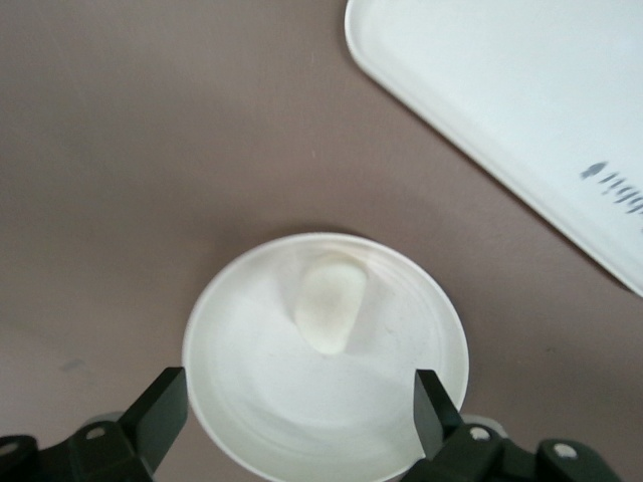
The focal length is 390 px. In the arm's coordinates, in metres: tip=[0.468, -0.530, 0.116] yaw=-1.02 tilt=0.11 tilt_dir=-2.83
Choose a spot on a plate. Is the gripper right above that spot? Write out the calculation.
Plate: pixel (387, 408)
Going straight down, the gripper lands at: (311, 322)
Offset right in the picture ≈ 0.053 m
Offset up in the picture ≈ -0.084 m
Picture right, in the arm's axes = (cos(yaw), sin(yaw)) = (cos(-1.02), sin(-1.02)) = (0.523, -0.852)
Picture up, in the arm's axes = (-sin(yaw), cos(yaw)) = (0.852, 0.523)
Move = offset right × picture right + offset up × picture up = 0.053 × (0.523, -0.852) + (-0.084) × (0.852, 0.523) = (-0.044, -0.089) m
New position = tip + move = (0.468, -0.530) + (-0.044, -0.089) = (0.424, -0.619) m
Length of the move = √((-0.044)² + (-0.089)²) = 0.099 m
Lined up (within 0.02 m)? 0.099 ≥ 0.02, so no
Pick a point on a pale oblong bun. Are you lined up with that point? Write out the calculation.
Pale oblong bun: pixel (331, 302)
Going straight down, the gripper lands at: (311, 322)
Offset right in the picture ≈ 0.012 m
Offset up in the picture ≈ 0.012 m
Picture right, in the arm's axes = (cos(yaw), sin(yaw)) = (cos(-1.02), sin(-1.02)) = (0.523, -0.852)
Picture up, in the arm's axes = (-sin(yaw), cos(yaw)) = (0.852, 0.523)
Move = offset right × picture right + offset up × picture up = 0.012 × (0.523, -0.852) + 0.012 × (0.852, 0.523) = (0.017, -0.004) m
New position = tip + move = (0.468, -0.530) + (0.017, -0.004) = (0.485, -0.534) m
Length of the move = √(0.017² + (-0.004)²) = 0.017 m
Lined up (within 0.02 m)? 0.017 < 0.02, so yes
